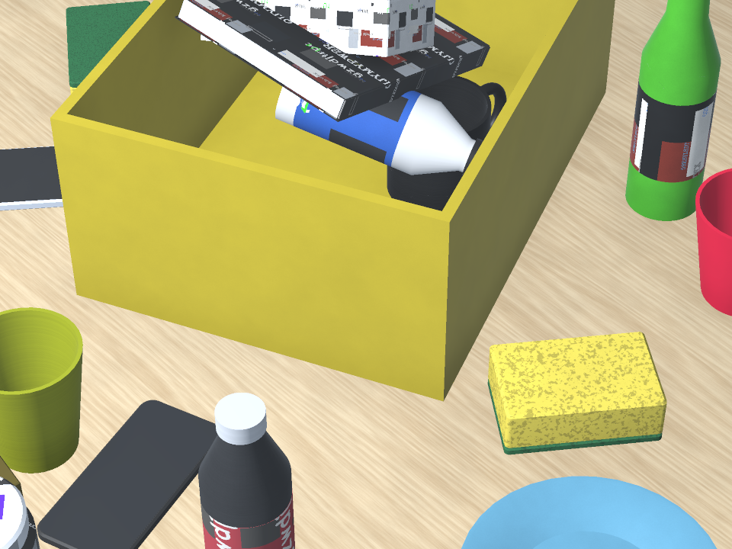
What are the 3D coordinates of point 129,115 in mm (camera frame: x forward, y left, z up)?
(1398, 180, 121)

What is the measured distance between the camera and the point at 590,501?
1241 mm

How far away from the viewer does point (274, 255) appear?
1.30m

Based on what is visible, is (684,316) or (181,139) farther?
(181,139)

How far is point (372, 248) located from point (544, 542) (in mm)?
228

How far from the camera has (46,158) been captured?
1.52 m

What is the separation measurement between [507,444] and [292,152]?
373 mm

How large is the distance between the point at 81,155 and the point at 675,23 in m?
0.45

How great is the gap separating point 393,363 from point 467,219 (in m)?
0.13

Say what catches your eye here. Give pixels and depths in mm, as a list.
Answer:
- bottle (245, 481): 1086 mm
- book (324, 62): 1328 mm

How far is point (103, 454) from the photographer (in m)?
1.28

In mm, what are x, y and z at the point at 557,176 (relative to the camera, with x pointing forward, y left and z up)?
(1500, -156, 80)

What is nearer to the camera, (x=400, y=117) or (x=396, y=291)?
(x=396, y=291)

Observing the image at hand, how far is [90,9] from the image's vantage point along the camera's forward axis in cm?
163.0

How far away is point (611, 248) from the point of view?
1.45 meters

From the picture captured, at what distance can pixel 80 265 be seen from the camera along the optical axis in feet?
4.55

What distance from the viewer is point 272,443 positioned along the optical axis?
1.10 m

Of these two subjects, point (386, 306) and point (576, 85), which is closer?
point (386, 306)
